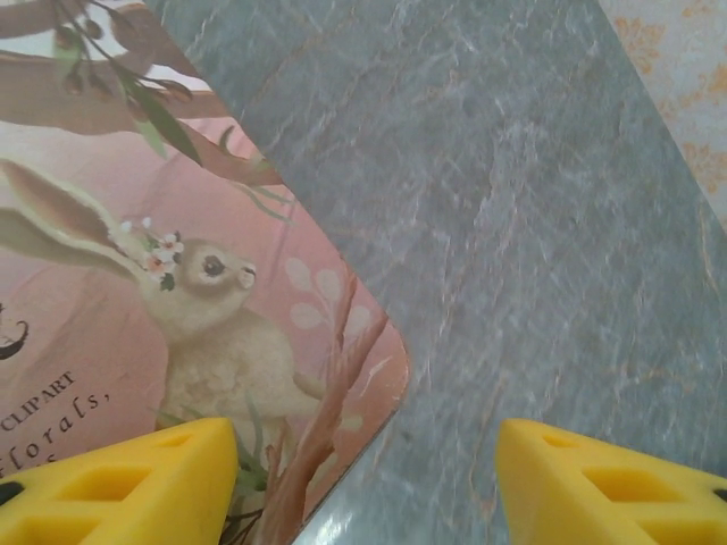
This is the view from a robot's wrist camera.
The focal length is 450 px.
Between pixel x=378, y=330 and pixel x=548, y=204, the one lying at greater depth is pixel x=548, y=204.
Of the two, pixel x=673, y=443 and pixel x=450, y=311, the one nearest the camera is pixel x=450, y=311.
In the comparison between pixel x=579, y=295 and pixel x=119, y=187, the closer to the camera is pixel x=119, y=187.
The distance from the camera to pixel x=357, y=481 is 19.6 centimetres.
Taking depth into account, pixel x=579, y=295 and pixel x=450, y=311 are 10.8 centimetres apart.
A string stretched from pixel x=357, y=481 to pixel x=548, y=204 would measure 20.5 centimetres.
